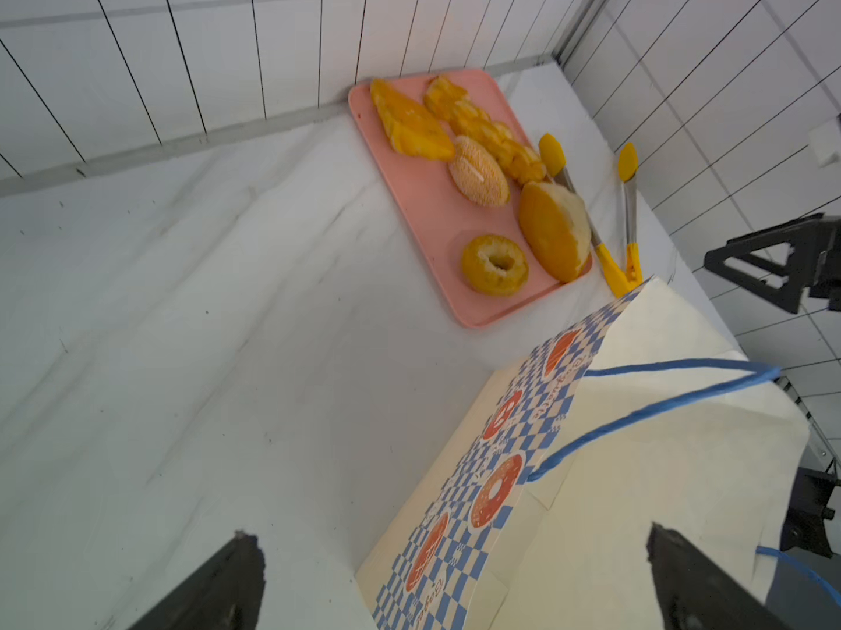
The paper bag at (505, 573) lies ahead of the gripper tips, along the gripper axis, by two hundred twenty-six millimetres.
Relative to the end effector, the paper bag falls on the right.
Pointing the TCP at the paper bag means moving it in the image down.
